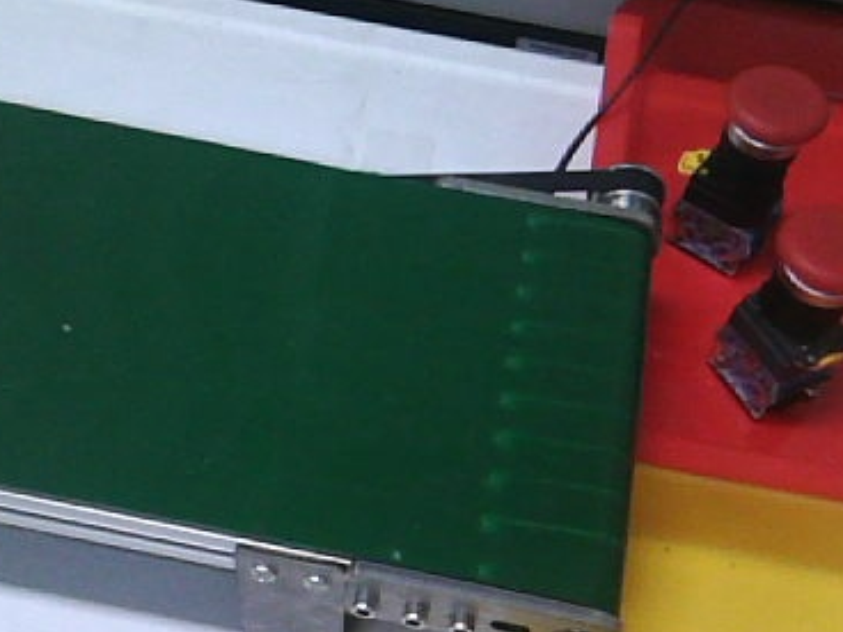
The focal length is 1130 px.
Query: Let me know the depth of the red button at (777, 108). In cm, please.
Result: ~41.1 centimetres
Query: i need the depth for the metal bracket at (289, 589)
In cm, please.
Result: ~33.4 centimetres
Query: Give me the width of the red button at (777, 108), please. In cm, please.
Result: ~3.5 centimetres
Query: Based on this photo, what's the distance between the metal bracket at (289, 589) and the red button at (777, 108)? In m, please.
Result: ~0.251 metres
